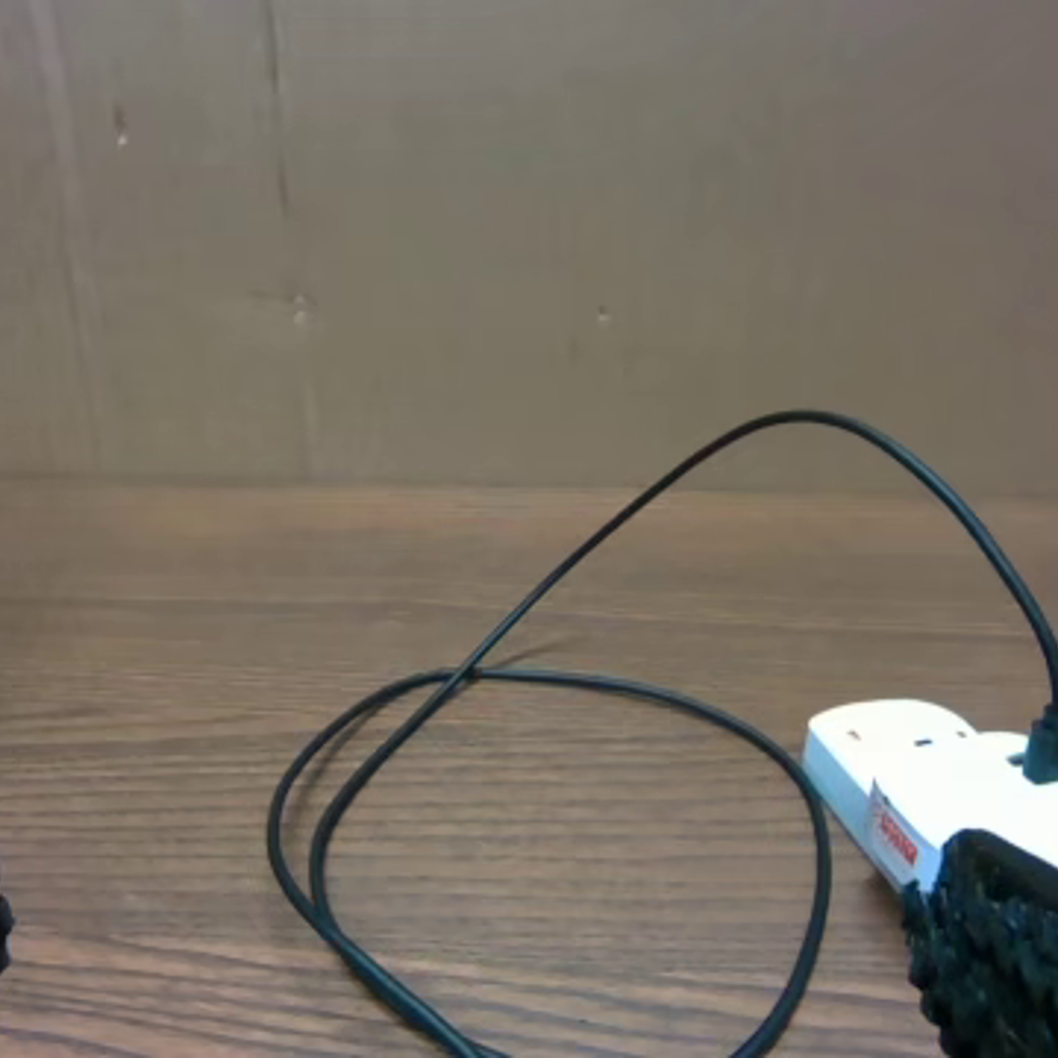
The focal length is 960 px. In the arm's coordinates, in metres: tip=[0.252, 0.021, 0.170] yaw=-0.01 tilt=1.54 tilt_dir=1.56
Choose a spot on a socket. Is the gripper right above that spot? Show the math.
Socket: pixel (953, 794)
Spot straight below the gripper: below the picture
Offset right in the picture: about 0.142 m
Offset up in the picture: about 0.152 m
Picture right, in the arm's axes = (cos(yaw), sin(yaw)) = (cos(-0.01), sin(-0.01)) = (1.000, -0.010)
Picture up, in the arm's axes = (-sin(yaw), cos(yaw)) = (0.010, 1.000)
Move = offset right * picture right + offset up * picture up = 0.142 * (1.000, -0.010) + 0.152 * (0.010, 1.000) = (0.144, 0.151) m
New position = tip + move = (0.252, 0.021) + (0.144, 0.151) = (0.396, 0.172) m
Distance to move = sqrt(0.144^2 + 0.151^2) = 0.209 m
Lined up (within 0.02 m)? 0.209 >= 0.02, so no
